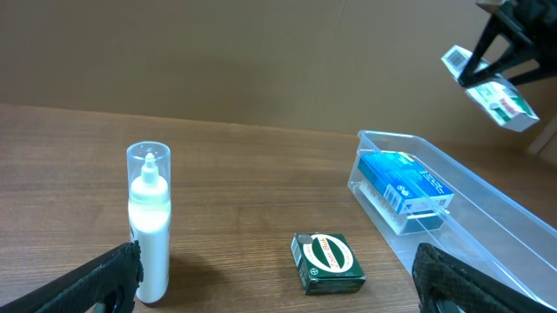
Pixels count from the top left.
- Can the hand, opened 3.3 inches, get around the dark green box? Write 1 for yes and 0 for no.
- 1
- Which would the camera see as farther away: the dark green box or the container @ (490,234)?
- the container
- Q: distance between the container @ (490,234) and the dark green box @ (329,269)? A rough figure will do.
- about 9 inches
